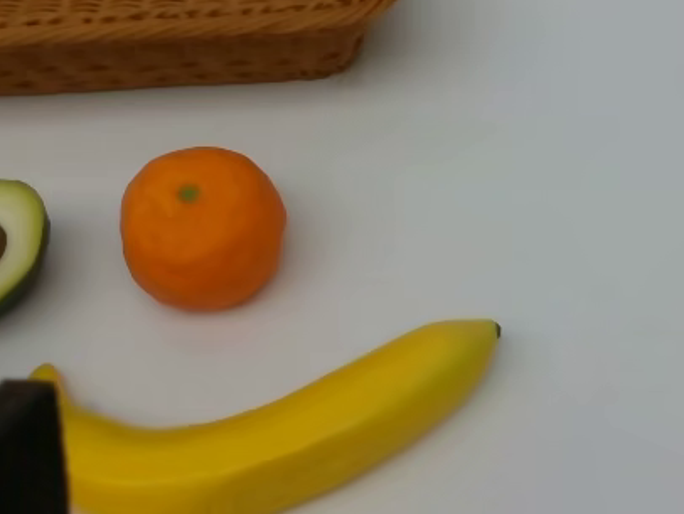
Width-wise, the orange comes in at 2.7 inches.
In camera coordinates, the orange has a depth of 16.9 inches.
The vector from the orange at (199, 213) to the banana at (211, 476) has a length of 4.4 inches.
From the look of it, the banana is 14.6 inches from the camera.
